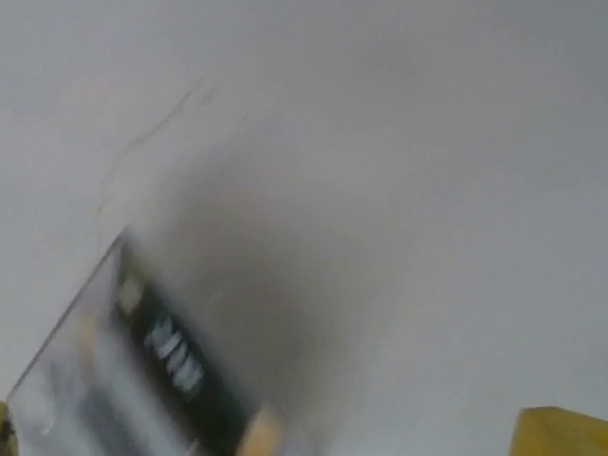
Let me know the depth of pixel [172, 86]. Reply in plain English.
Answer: Roughly 343 mm from the viewpoint.
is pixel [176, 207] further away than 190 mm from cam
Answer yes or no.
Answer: yes
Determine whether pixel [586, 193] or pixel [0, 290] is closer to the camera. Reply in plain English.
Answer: It looks like pixel [586, 193] is nearer.
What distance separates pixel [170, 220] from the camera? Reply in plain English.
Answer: The depth is 329 mm.
